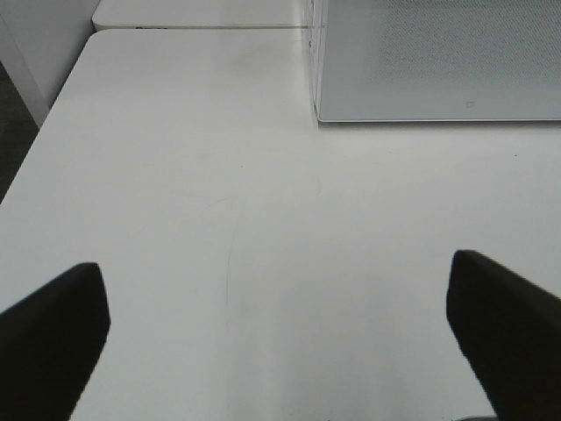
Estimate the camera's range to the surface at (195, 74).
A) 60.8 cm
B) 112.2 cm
A) 60.8 cm

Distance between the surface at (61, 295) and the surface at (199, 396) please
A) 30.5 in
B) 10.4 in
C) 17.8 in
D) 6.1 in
B) 10.4 in

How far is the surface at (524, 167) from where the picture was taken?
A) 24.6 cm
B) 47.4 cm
B) 47.4 cm

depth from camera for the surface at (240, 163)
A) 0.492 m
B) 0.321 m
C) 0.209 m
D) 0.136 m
A) 0.492 m

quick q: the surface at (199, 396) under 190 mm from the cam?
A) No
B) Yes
A) No

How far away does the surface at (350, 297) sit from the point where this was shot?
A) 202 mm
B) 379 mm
B) 379 mm

